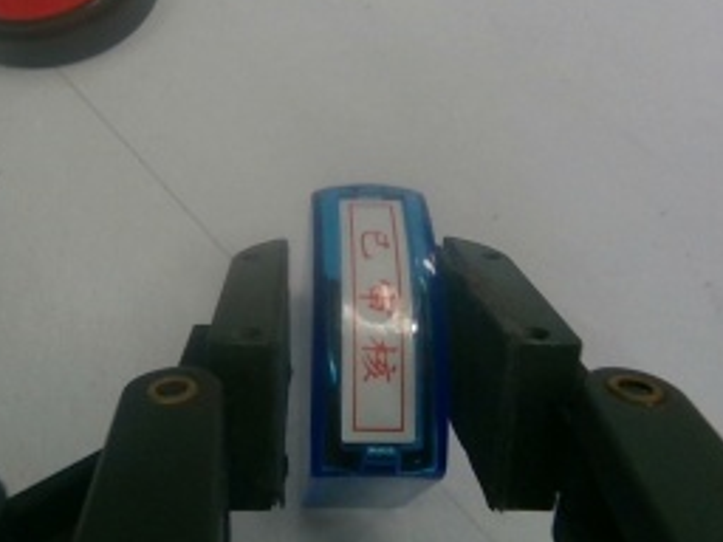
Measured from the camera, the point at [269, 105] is 0.174 meters away.
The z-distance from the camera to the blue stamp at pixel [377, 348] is 0.085 meters.
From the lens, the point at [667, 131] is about 0.184 meters away.
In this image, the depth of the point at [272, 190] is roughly 0.163 meters.
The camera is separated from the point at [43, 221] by 0.152 meters.
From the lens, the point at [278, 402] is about 0.076 meters away.
